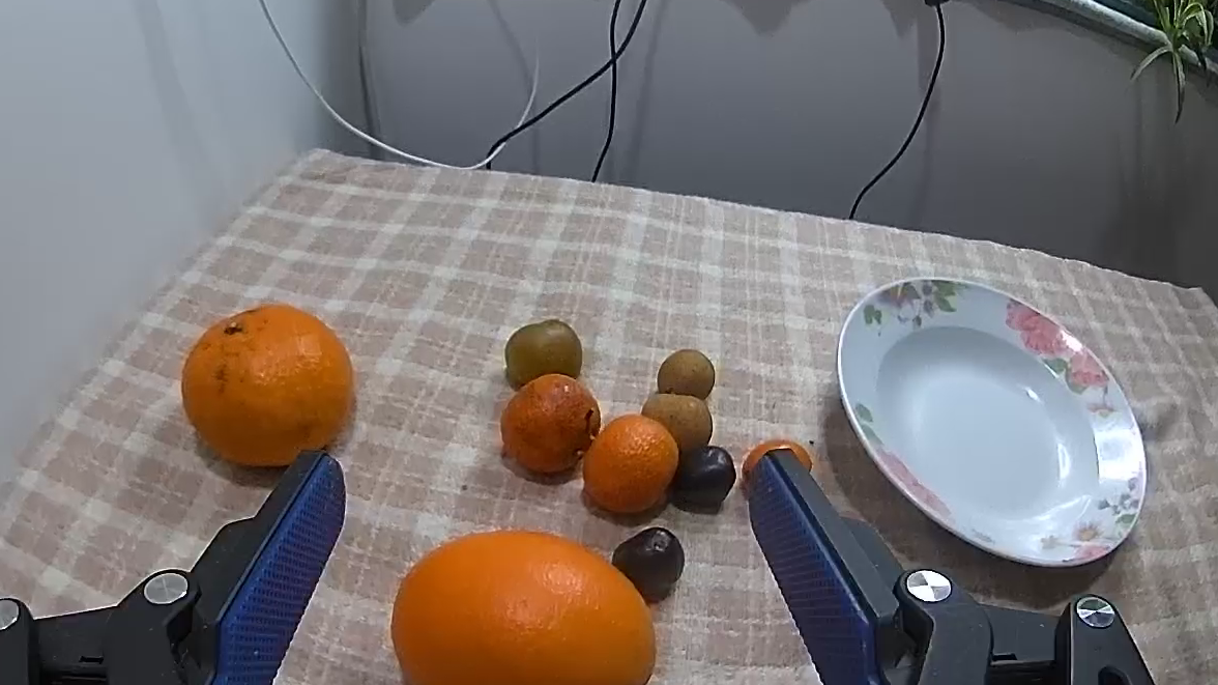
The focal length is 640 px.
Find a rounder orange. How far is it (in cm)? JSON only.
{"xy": [631, 466], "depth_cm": 21.9}
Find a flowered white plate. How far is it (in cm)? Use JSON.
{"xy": [987, 415], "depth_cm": 26.1}
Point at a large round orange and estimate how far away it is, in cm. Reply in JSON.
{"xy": [521, 634], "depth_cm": 14.1}
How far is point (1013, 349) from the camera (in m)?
0.280
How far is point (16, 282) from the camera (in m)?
0.223
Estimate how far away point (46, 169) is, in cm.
23.4
